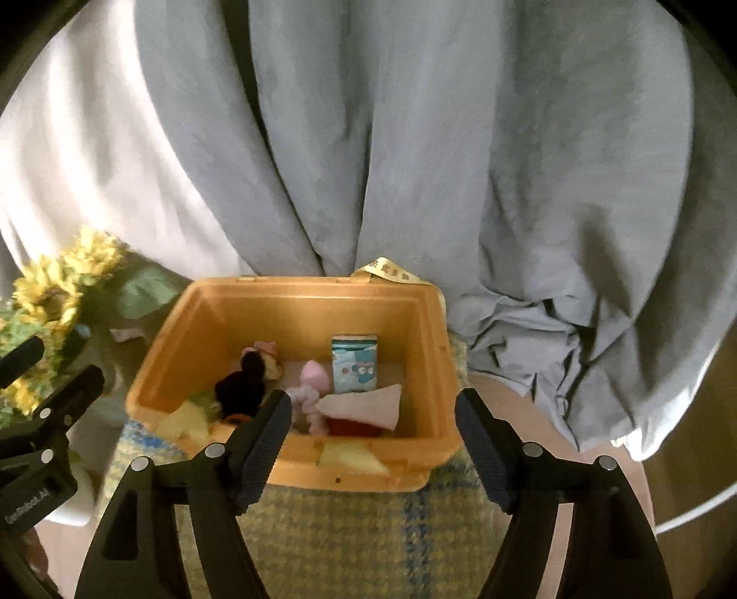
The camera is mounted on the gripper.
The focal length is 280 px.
If you stretched a string from pixel column 439, row 393 straight to pixel column 394, row 401, how long would it be, in mm? Return JSON. Answer: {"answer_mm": 79}
Tell me if pixel column 207, row 379 is farther away than pixel column 439, row 393. Return JSON. Answer: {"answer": true}
Which one is closer up, pixel column 373, row 138 or pixel column 243, row 497? Return JSON. Answer: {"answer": "pixel column 243, row 497"}
Find the distance between pixel column 307, row 230 and the camera. Use mm. Return JSON. Answer: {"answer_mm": 271}
Pixel column 335, row 236 — depth, in mm? Return JSON. Answer: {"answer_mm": 279}
Estimate the distance that separates pixel column 243, row 497 and pixel column 373, row 138. Use mm. Return JSON. Answer: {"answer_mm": 238}
please estimate depth for pixel column 394, row 401
Use mm. Return JSON. Answer: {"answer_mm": 279}
